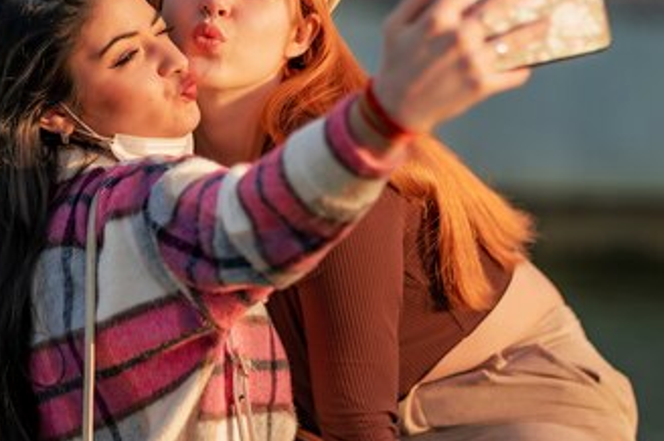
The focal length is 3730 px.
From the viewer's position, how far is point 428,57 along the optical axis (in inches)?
146

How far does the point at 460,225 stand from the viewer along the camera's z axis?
16.8 feet

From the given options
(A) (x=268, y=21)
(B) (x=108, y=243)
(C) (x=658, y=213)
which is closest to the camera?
(B) (x=108, y=243)

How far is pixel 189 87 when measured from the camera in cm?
449

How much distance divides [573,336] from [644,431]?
8.82 meters

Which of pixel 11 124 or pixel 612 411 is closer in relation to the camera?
pixel 11 124

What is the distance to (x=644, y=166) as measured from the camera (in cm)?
2036

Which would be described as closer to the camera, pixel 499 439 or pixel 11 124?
pixel 11 124

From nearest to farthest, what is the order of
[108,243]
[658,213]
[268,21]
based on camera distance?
1. [108,243]
2. [268,21]
3. [658,213]

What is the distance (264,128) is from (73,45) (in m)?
0.68

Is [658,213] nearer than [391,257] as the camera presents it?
No

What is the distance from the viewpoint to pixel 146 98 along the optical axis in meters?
4.44

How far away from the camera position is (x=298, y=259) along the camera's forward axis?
12.9 feet

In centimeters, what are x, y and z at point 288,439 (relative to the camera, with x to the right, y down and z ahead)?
(-5, 26, 450)

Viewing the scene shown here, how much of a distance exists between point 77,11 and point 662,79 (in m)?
16.0

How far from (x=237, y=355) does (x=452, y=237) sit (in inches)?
32.3

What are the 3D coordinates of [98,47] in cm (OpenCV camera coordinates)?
(-28, -21, 444)

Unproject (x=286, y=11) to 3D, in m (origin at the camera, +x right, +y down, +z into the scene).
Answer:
(-0.06, -0.28, 5.02)

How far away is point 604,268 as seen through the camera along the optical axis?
61.7ft

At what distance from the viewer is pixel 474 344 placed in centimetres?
532

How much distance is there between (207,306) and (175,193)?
0.43ft

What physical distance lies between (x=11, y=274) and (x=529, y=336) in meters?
1.31

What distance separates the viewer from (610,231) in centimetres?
1998
